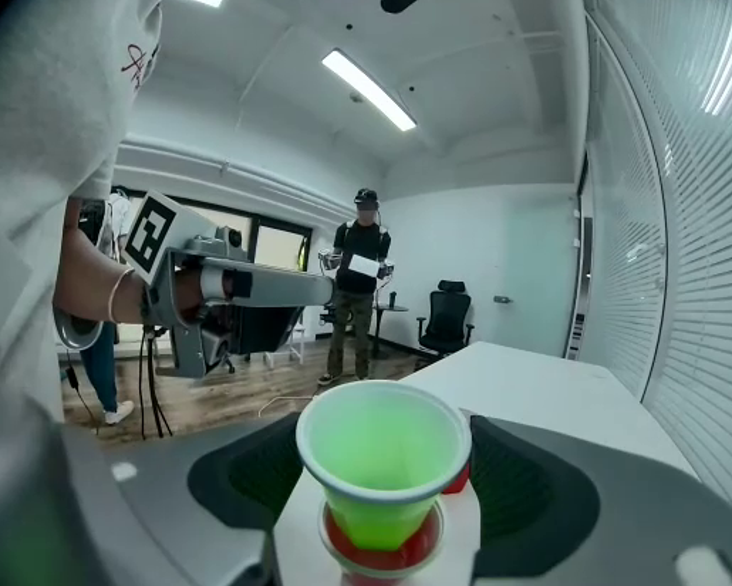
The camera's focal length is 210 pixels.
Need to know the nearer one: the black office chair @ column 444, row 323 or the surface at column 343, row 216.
black office chair @ column 444, row 323
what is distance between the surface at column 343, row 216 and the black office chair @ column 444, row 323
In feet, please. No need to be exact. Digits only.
7
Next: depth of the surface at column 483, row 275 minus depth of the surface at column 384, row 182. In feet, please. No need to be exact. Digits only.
-5
